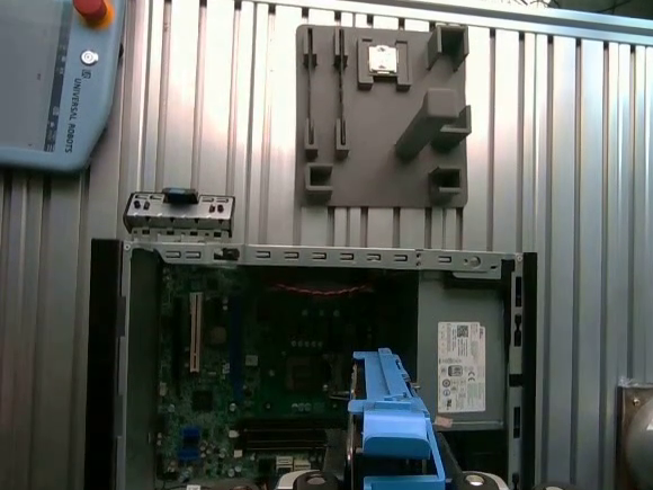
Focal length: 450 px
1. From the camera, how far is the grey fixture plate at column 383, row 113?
53.8 centimeters
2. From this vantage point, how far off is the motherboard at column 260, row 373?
49.8 centimeters
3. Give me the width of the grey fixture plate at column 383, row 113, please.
20.5 centimeters
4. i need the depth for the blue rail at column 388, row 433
11.6 centimeters
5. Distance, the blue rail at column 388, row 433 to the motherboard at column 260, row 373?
40.6 centimeters
